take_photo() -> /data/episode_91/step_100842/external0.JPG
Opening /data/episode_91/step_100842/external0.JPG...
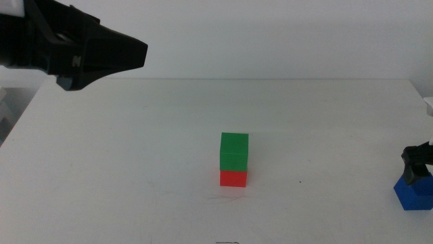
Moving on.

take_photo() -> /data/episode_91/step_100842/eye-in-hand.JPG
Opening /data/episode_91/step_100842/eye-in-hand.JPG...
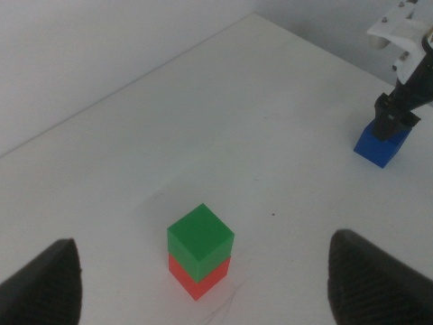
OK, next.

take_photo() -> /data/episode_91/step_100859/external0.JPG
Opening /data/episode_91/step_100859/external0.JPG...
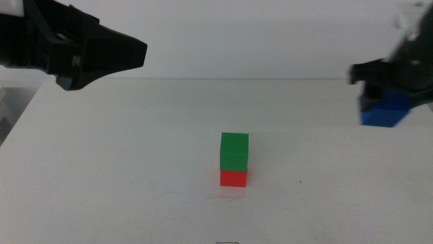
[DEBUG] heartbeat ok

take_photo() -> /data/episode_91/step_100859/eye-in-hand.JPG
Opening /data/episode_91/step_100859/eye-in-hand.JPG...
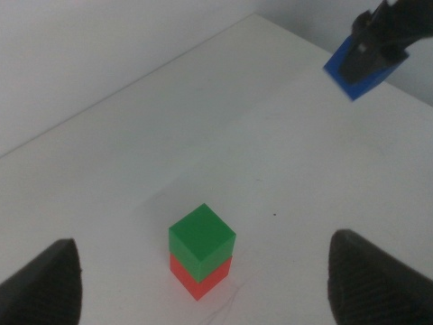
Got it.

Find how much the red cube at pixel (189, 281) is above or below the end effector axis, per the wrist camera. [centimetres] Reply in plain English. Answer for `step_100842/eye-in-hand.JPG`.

In the end effector frame, the vertical misalignment between the approach axis and the red cube at pixel (189, 281) is 22.0 centimeters down.

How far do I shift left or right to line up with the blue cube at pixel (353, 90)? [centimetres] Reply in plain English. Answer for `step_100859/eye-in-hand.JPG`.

Measured sideways from the fingers, the position of the blue cube at pixel (353, 90) is 14.7 centimeters right.

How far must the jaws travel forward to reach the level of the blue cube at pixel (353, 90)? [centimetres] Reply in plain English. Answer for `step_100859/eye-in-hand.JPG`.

The remaining forward travel before the fingers are even with the blue cube at pixel (353, 90) is 28.6 centimeters.

